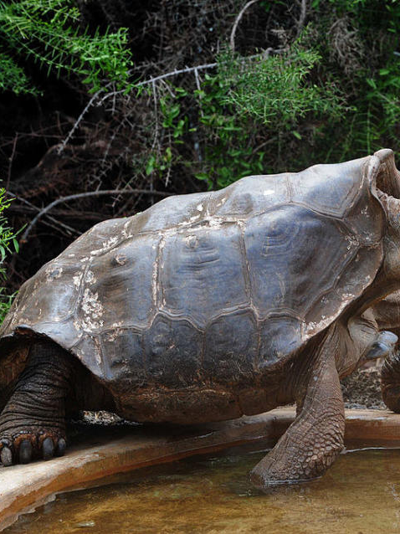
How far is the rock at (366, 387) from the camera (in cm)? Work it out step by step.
Endpoints: (364, 367), (363, 409)
True size ≈ 25.1 cm
Size in pixels = √((364 - 363)² + (409 - 367)²) = 42 px
Focal length ≈ 780 px
Depth = focal length · true size / size in pixels = 780 · 25.1 / 42 = 466.1 cm
